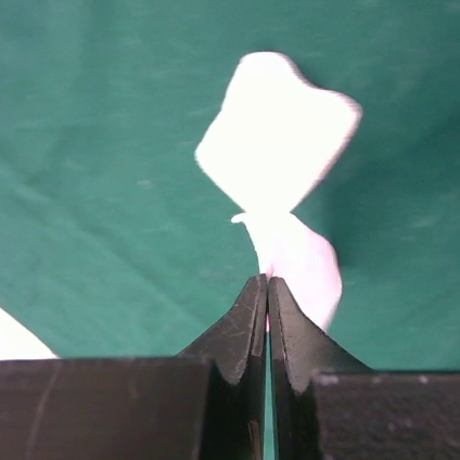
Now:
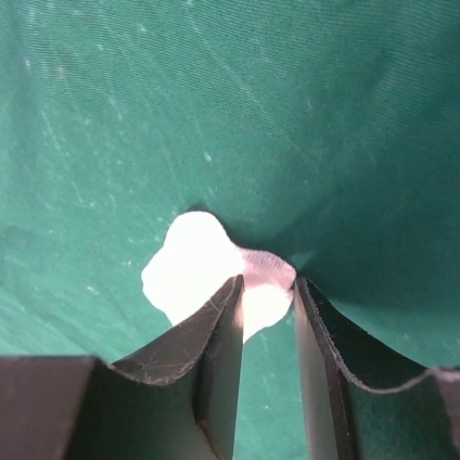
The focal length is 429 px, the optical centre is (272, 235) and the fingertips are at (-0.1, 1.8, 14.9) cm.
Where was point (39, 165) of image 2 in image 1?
[114, 33]
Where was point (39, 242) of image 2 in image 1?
[100, 136]
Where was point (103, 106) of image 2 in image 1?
out of view
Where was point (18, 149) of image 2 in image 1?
[96, 21]
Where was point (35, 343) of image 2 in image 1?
[77, 275]
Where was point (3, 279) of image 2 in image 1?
[56, 192]
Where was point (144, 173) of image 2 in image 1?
[216, 25]
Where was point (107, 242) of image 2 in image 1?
[169, 120]
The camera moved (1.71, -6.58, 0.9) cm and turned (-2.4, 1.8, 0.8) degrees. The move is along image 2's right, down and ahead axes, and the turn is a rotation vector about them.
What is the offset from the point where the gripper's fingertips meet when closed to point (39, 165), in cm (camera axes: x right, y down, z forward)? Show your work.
In image 1: (114, 33)
Lens distortion: small
Corrected for the turn = (114, 33) rotated by (2.4, -1.8, -0.8) degrees = (92, 10)
Parallax in y = 10 - 165 = -155 px
Pixels from centre = 10 - 235 = -225 px
Depth = (focal length · move down - pixels from centre · move ahead) / parallax = (429 · (-6.58) - (-225) · 0.9) / (-155) = (-2822.82 - (-202.5)) / (-155) = -2620.32 / (-155) = 16.9 cm
Right of the camera = (x - centre x) · depth / focal length = (39 - 272) · 16.9 / 429 = -9.2 cm
Down from the camera = (y - centre y) · depth / focal length = (165 - 235) · 16.9 / 429 = -2.8 cm
From the fingertips = (right, down, depth) - fingertips = (-9.2, -2.8, 16.9) - (-0.1, 1.8, 14.9) = (-9.1, -4.6, 2.0) cm
Is that point where the fingertips would close? no
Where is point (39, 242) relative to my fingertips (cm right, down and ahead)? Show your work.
In image 1: (100, 136)
Lens distortion: small
Corrected for the turn = (100, 136) rotated by (2.4, -1.8, -0.8) degrees = (81, 118)
Parallax in y = 118 - 242 = -124 px
Pixels from centre = 118 - 235 = -117 px
Depth = (focal length · move down - pixels from centre · move ahead) / parallax = (429 · (-6.58) - (-117) · 0.9) / (-124) = (-2822.82 - (-105.3)) / (-124) = -2717.52 / (-124) = 21.9 cm
Right of the camera = (x - centre x) · depth / focal length = (39 - 272) · 21.9 / 429 = -11.9 cm
Down from the camera = (y - centre y) · depth / focal length = (242 - 235) · 21.9 / 429 = 0.4 cm
From the fingertips = (right, down, depth) - fingertips = (-11.9, 0.4, 21.9) - (-0.1, 1.8, 14.9) = (-11.8, -1.4, 7.0) cm
Is that point where the fingertips would close? no
